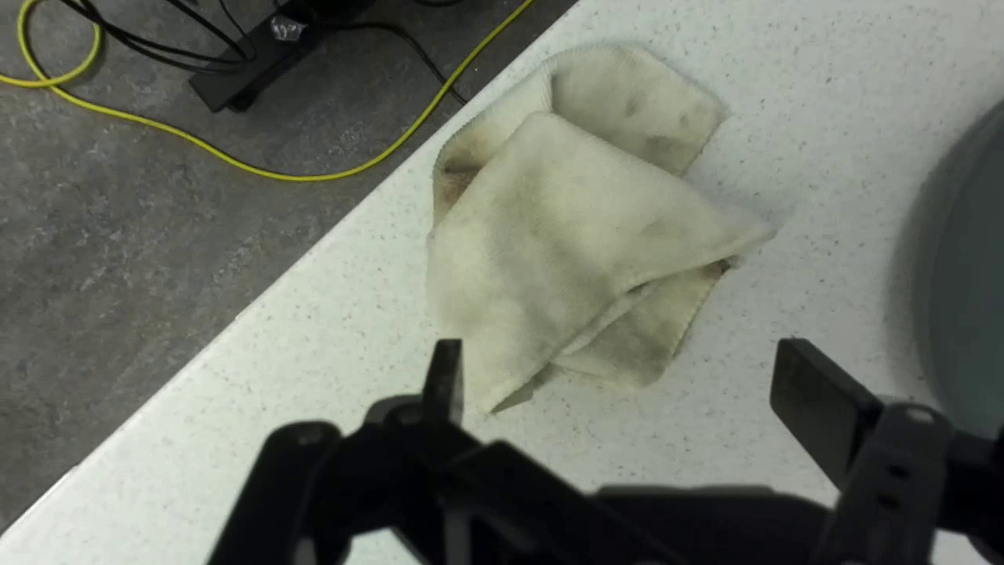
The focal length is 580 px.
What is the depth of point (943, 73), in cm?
28.6
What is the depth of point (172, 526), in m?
0.316
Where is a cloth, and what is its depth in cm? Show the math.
Position in the image: (552, 267)
Edge pixels: (528, 77), (644, 383)
Size in the image = √((644 - 528)² + (383 - 77)²) = 327 px
Actual size ≈ 16.7 cm
Distance from the camera = focal length · actual size / size in the image = 580 · 16.7 / 327 = 29.6 cm
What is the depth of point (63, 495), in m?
0.311
